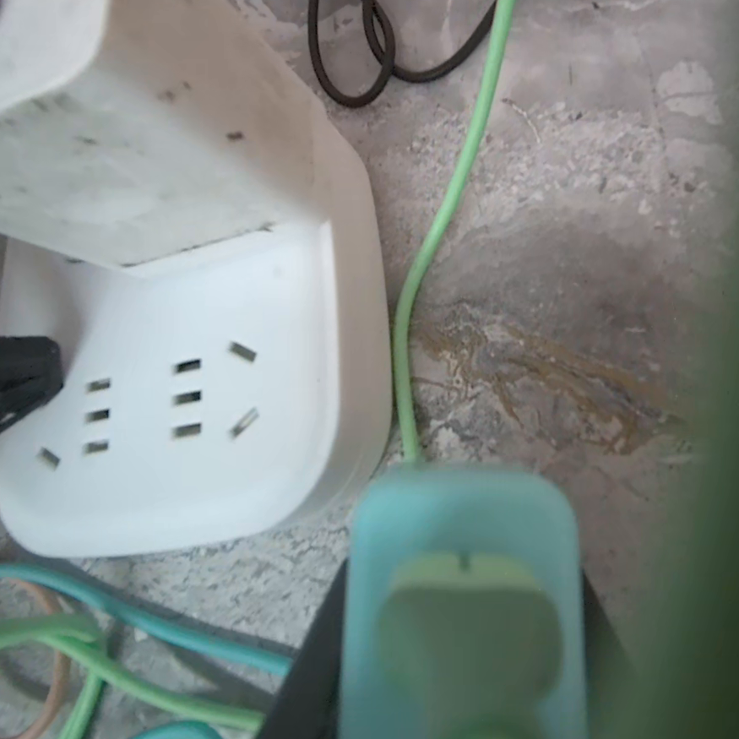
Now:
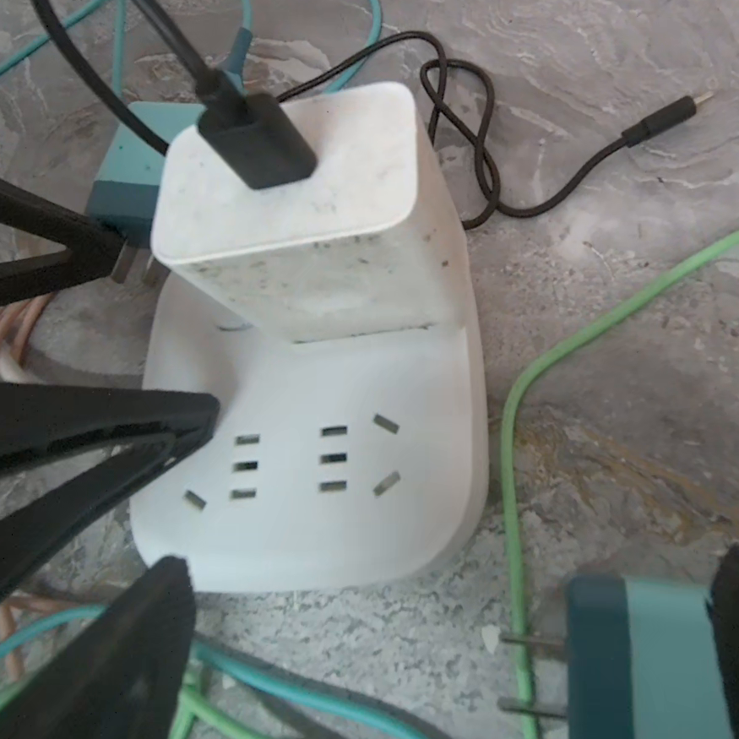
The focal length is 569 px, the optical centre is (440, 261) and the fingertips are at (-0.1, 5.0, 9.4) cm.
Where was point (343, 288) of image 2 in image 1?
[105, 186]
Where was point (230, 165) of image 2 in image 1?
out of view
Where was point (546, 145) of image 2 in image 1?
out of view
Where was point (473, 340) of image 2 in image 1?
[351, 237]
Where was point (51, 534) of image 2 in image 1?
out of view
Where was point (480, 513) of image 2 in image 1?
[380, 438]
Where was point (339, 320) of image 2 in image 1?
[148, 231]
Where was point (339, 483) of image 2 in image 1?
[194, 426]
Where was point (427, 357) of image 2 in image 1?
[282, 266]
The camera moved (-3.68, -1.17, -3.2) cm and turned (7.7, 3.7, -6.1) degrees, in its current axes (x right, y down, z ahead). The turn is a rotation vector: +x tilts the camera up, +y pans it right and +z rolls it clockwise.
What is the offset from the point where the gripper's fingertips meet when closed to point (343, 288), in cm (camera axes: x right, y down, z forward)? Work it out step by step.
In image 1: (105, 186)
Lens distortion: small
Without the rotation = (105, 186) rotated by (-7.7, -3.7, 6.1) degrees = (65, 223)
Parallax in x = 65 - 343 = -278 px
Pixels from centre = 65 - 440 = -375 px
Depth = (focal length · move right - pixels from centre · move ahead) / parallax = (569 · (-3.68) - (-375) · (-3.2)) / (-278) = (-2093.92 - 1200) / (-278) = -3293.92 / (-278) = 11.8 cm
Right of the camera = (x - centre x) · depth / focal length = (343 - 440) · 11.8 / 569 = -2.0 cm
Down from the camera = (y - centre y) · depth / focal length = (288 - 261) · 11.8 / 569 = 0.6 cm
Offset = (right, down, depth) - fingertips = (-2.0, 0.6, 11.8) - (-0.1, 5.0, 9.4) = (-1.9, -4.4, 2.4) cm
Is that point where the fingertips would close? no
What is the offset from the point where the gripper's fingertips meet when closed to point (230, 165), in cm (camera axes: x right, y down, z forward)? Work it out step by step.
In image 1: out of view, so can't triangulate
Estimated depth ≈ 10.3 cm
Right of the camera = (x - centre x) · depth / focal length = (230 - 440) · 10.3 / 569 = -3.8 cm
Down from the camera = (y - centre y) · depth / focal length = (165 - 261) · 10.3 / 569 = -1.7 cm
Offset = (right, down, depth) - fingertips = (-3.8, -1.7, 10.3) - (-0.1, 5.0, 9.4) = (-3.7, -6.7, 0.9) cm
Is that point where the fingertips would close? no
